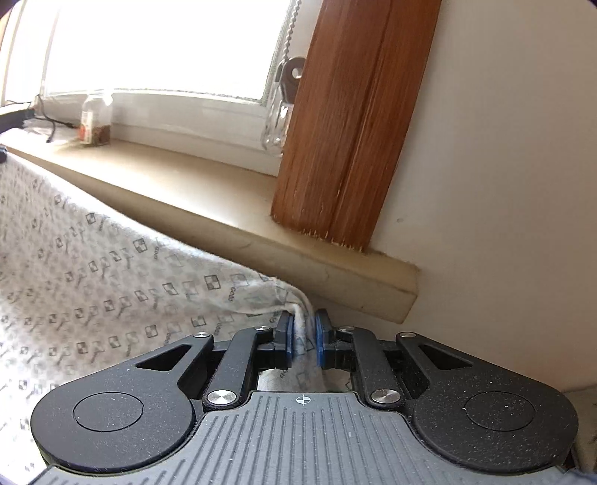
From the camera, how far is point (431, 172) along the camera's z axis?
0.548ft

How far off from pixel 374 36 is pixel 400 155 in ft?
0.267

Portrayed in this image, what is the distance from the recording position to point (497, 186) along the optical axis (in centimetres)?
15.7

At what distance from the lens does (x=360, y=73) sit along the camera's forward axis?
14.7 cm

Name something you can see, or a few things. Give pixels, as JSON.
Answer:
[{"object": "patterned garment", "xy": [112, 283]}]

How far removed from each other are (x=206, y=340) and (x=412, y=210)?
0.155 metres

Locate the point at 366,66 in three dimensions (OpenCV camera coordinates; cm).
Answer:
(3.7, -11.3, 14.4)

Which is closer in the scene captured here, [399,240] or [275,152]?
[399,240]

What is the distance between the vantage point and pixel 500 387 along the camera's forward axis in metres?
0.052

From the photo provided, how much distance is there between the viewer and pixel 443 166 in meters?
0.163

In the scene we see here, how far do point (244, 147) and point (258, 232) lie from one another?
0.526 ft

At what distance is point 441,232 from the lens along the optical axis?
7.20 inches

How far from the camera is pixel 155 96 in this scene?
29.9 cm

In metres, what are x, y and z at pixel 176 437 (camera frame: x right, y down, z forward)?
(-0.025, 0.037, 0.041)

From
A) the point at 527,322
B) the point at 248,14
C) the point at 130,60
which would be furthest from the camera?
the point at 130,60

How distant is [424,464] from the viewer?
36 millimetres

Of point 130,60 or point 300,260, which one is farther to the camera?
point 130,60

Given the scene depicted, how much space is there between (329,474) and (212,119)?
13.57 inches
